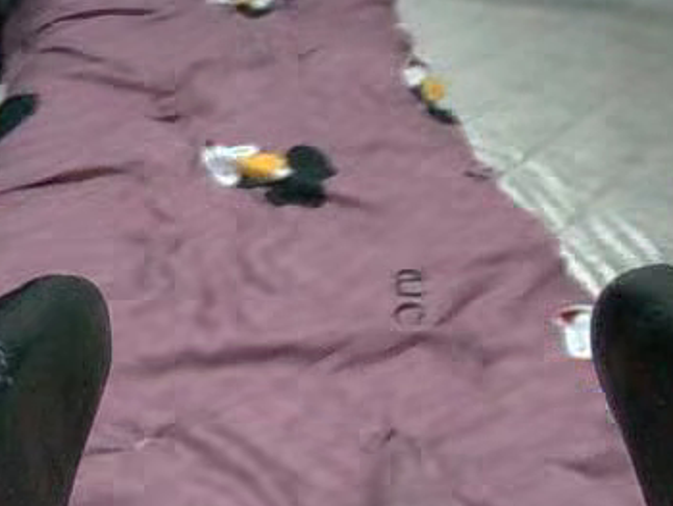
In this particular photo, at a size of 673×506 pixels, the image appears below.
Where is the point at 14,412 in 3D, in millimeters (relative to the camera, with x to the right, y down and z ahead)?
(-29, 14, 69)

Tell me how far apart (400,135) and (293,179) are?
0.17 metres

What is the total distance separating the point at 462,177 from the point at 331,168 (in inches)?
5.15

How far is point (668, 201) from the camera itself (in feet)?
2.81

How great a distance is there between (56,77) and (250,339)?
0.45 meters

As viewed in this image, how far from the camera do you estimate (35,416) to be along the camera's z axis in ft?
0.24

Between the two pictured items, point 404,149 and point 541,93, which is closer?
point 404,149

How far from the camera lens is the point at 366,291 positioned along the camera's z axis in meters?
0.58

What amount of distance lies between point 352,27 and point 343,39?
5.6 centimetres

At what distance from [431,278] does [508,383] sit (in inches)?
4.52

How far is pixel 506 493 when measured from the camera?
40.9 centimetres

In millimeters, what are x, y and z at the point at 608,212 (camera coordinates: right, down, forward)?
(278, -41, 814)

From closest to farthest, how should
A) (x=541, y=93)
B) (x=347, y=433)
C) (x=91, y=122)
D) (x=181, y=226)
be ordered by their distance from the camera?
(x=347, y=433), (x=181, y=226), (x=91, y=122), (x=541, y=93)

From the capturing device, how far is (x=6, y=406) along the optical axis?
0.221 feet

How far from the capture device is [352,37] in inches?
40.17

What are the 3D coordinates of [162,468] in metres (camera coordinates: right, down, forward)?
(-0.094, 0.116, 0.417)

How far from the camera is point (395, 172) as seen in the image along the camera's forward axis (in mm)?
762

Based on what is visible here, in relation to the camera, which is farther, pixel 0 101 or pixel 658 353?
pixel 0 101

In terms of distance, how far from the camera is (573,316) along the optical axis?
1.971 feet

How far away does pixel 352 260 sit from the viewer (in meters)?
0.62

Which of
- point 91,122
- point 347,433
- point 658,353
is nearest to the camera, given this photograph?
point 658,353

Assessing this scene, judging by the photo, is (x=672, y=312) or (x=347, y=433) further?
(x=347, y=433)

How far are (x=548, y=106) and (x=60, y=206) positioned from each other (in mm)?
660
